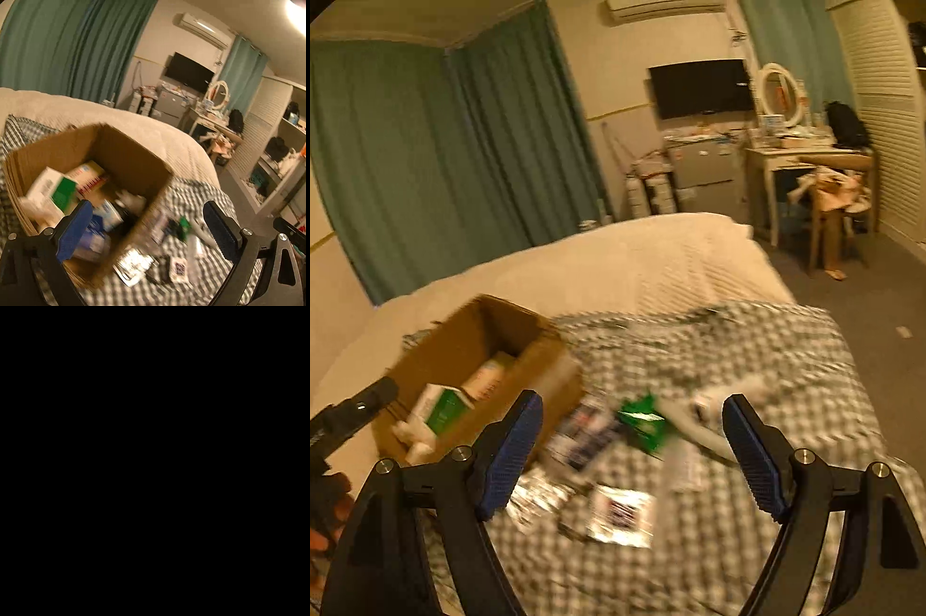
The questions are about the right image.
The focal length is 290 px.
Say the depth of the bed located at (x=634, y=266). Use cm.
Maybe 59.7 centimetres.
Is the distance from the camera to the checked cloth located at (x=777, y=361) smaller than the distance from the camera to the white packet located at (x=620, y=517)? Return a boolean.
false
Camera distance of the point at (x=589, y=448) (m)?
It's about 0.327 metres away.
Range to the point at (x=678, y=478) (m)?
That's 0.283 metres.
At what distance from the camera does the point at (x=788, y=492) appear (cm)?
The camera is 6.0 centimetres from the point at (x=788, y=492).
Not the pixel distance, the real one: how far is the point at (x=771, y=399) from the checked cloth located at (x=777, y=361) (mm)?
That's roughly 62 millimetres.
